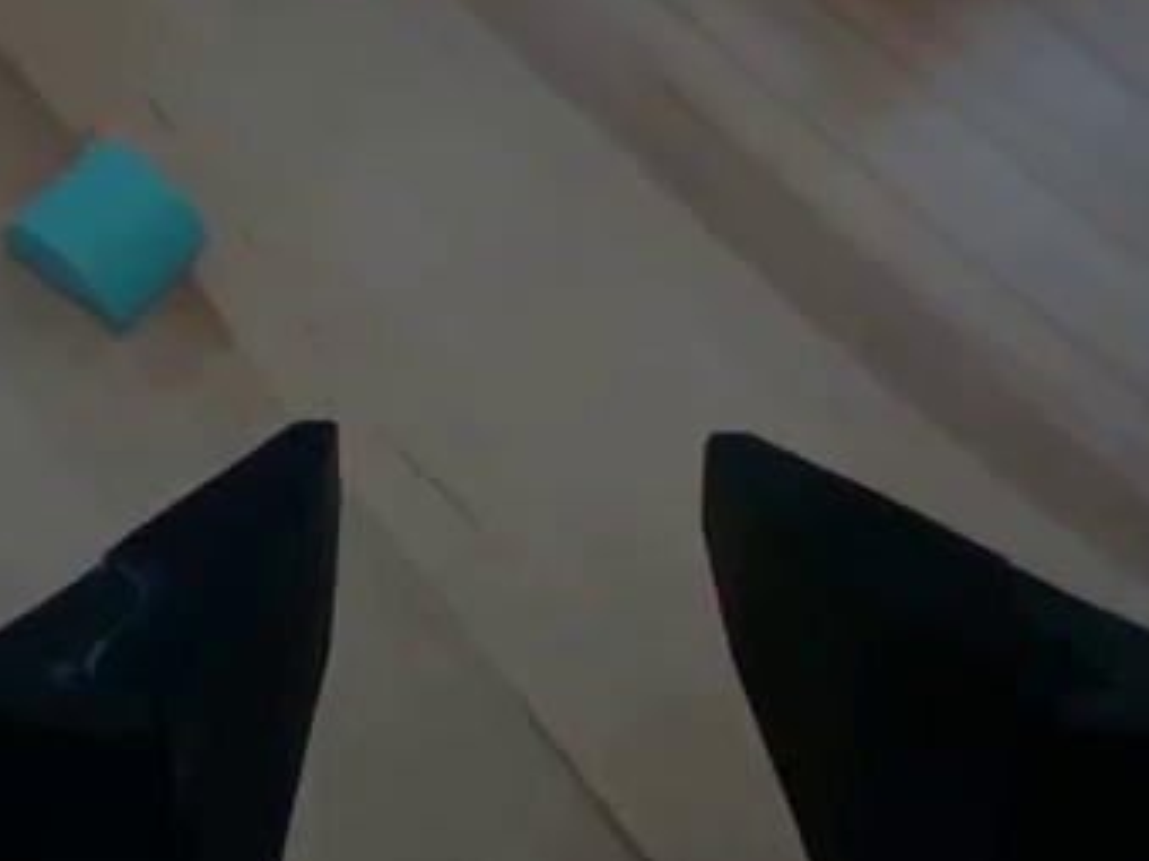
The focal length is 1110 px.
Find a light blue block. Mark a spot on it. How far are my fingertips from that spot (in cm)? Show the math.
Where the fingertips would meet: pixel (540, 472), depth ~ 10.9 cm
Light blue block: pixel (106, 238), depth ~ 23.7 cm
Ahead = object depth - fingertip depth = 23.7 - 10.9 = 12.8 cm
Right of the fingertips ~ -8.1 cm
Down from the fingertips ~ -2.8 cm
Distance = sqrt(ahead**2 + right**2 + down**2) = sqrt(12.8**2 + (-8.1)**2 + (-2.8)**2) = 15.4 cm
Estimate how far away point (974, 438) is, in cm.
24.9
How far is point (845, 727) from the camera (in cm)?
7.8
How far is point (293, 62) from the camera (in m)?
0.29
